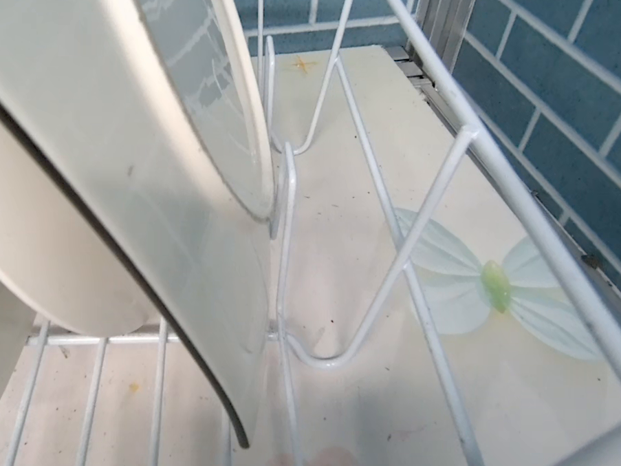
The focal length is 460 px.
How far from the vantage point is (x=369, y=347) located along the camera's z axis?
0.738 ft

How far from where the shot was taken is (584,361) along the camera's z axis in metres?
0.238

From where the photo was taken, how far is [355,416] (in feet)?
0.660

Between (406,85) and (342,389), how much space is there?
264 mm

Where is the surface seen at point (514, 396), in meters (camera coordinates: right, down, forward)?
(0.085, 0.066, 0.220)

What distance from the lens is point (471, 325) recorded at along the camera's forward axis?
0.244 meters

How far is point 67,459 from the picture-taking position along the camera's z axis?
169 mm

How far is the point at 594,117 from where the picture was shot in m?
0.341

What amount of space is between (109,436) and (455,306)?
0.174m

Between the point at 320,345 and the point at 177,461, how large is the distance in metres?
0.082

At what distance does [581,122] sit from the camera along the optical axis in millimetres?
352

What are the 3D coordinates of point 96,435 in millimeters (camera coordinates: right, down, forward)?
(-88, 78, 177)

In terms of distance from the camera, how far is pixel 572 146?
36.0 centimetres

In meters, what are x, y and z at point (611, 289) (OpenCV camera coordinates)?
(0.185, 0.034, 0.337)

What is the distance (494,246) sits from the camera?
284 mm

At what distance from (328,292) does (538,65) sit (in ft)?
0.824
